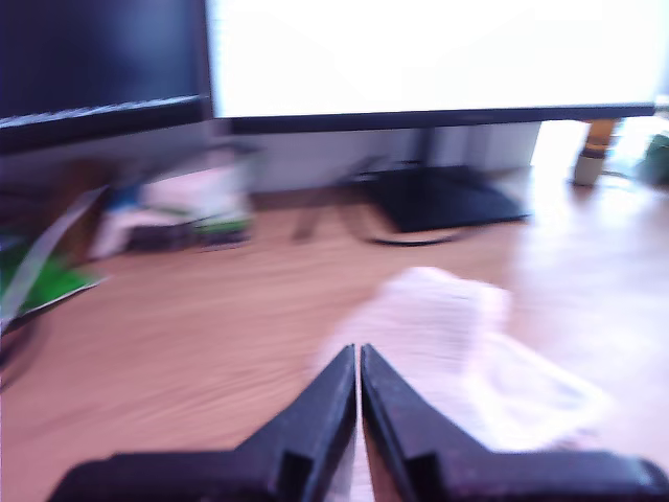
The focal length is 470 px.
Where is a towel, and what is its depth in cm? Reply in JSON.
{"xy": [450, 335], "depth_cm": 36.6}
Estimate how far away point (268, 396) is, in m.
0.30
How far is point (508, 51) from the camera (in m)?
0.50
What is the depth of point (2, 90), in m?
0.32
